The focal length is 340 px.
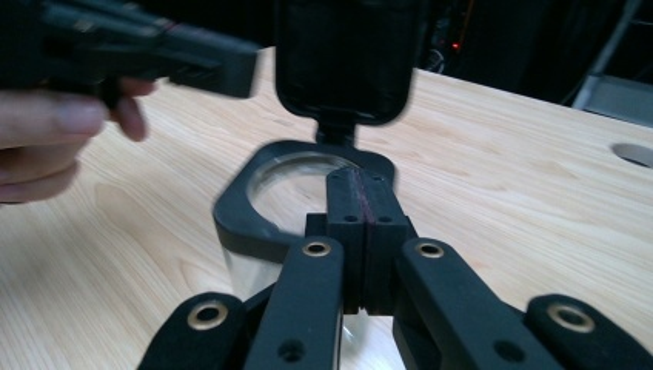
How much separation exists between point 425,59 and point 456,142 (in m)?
1.54

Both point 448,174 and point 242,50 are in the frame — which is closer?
point 242,50

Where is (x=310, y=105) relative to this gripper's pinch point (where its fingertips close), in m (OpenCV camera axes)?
(-0.017, -0.050, 0.071)

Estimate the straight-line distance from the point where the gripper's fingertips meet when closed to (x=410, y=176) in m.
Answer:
0.20

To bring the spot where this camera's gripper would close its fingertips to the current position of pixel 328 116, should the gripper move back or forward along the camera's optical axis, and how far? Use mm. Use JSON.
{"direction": "forward", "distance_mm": 71}

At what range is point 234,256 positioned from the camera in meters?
0.14

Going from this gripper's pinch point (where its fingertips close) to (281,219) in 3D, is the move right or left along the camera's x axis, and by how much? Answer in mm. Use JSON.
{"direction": "left", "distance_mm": 27}

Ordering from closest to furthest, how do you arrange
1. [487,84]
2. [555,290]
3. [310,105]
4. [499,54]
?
[310,105] → [555,290] → [499,54] → [487,84]

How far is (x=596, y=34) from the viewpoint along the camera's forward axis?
1452mm

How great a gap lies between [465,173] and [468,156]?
0.107 feet

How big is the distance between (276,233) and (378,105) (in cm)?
9.0

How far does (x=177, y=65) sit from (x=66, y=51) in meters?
0.04

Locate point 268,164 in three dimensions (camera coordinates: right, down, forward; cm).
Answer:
(-2.8, -1.0, 16.6)

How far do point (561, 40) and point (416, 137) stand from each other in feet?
5.53

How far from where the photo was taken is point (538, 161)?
32.4 centimetres

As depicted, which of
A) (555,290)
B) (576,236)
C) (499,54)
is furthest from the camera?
(499,54)

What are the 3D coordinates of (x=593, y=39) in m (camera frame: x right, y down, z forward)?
(1.177, -0.639, 1.461)

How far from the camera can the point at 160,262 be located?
0.22 meters

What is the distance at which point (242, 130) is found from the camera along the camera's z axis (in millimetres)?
362

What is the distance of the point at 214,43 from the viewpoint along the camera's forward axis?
0.481ft

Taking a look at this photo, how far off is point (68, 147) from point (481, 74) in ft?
5.77

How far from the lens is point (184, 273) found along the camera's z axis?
0.21 meters

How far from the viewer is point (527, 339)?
4.7 centimetres

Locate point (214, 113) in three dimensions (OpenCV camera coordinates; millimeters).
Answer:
(-130, -84, 392)

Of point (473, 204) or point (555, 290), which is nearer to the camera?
point (555, 290)

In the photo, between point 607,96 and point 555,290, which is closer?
point 555,290

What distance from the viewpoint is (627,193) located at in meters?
0.29
